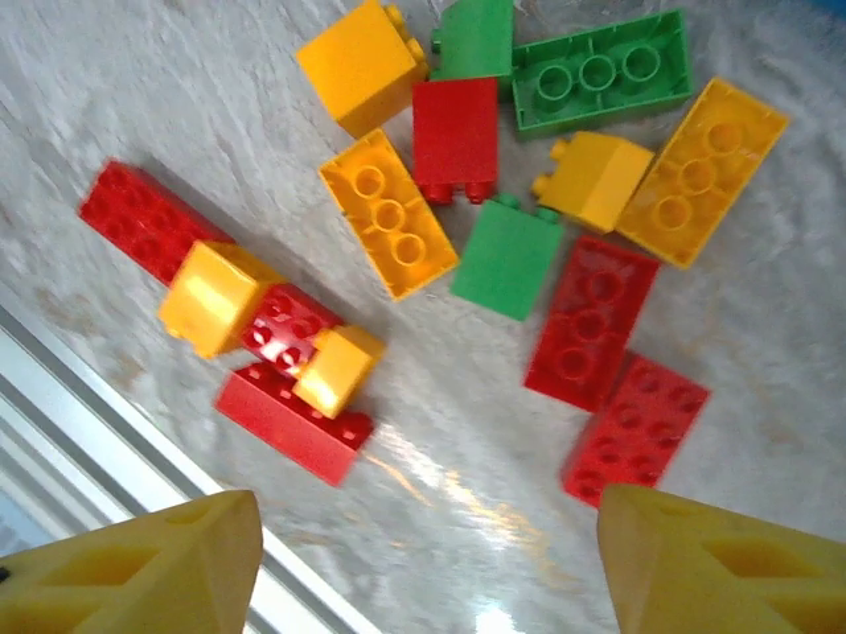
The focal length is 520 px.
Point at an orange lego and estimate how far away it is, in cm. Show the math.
Position in the image: (727, 135)
Opposite edges: (649, 249), (752, 98)
Size in pixels = √((752 − 649)² + (249 − 98)²) = 183 px
Actual size ≈ 6.4 cm
Depth = focal length × actual size / size in pixels = 520 × 6.4 / 183 = 18.2 cm
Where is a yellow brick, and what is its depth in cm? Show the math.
Position in the image: (221, 283)
Opposite edges: (187, 339), (246, 252)
Size in pixels = √((246 − 187)² + (339 − 252)²) = 105 px
Actual size ≈ 4.6 cm
Depth = focal length × actual size / size in pixels = 520 × 4.6 / 105 = 22.8 cm
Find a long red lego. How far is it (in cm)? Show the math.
Position in the image: (606, 280)
Opposite edges: (559, 400), (619, 247)
Size in pixels = √((619 − 559)² + (400 − 247)²) = 164 px
Actual size ≈ 6.4 cm
Depth = focal length × actual size / size in pixels = 520 × 6.4 / 164 = 20.3 cm
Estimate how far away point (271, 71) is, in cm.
23.4
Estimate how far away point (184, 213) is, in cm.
22.9
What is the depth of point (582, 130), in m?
0.211
